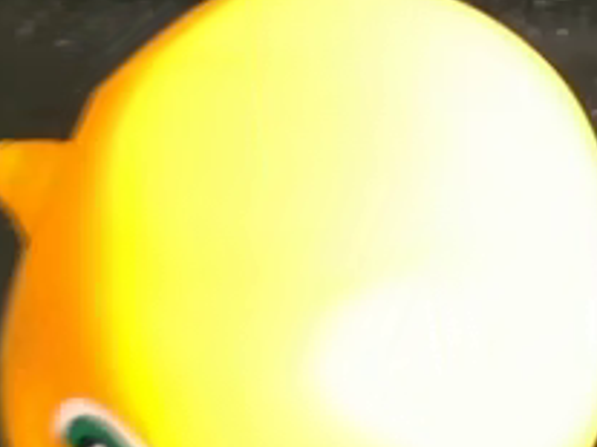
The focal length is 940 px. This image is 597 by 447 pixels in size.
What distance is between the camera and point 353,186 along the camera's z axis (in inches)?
3.25

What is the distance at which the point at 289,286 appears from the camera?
0.079 metres

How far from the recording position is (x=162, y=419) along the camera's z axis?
7.8 cm

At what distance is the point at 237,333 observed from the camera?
78 mm

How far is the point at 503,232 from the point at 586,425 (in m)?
0.018

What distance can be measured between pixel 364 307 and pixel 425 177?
13mm

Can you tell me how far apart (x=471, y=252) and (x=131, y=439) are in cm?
3.2

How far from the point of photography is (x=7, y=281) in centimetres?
20.8

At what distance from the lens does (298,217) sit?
0.081 meters

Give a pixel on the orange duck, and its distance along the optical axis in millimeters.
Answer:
[321,310], 78 millimeters

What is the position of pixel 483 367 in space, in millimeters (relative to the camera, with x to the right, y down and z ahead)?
(14, 11, 82)

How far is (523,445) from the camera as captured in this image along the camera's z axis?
8.3 cm

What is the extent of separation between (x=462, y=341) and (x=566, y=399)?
1.1 cm

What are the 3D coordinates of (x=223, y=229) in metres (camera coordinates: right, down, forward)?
(-0.006, 0.000, 0.080)

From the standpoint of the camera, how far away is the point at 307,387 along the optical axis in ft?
0.254
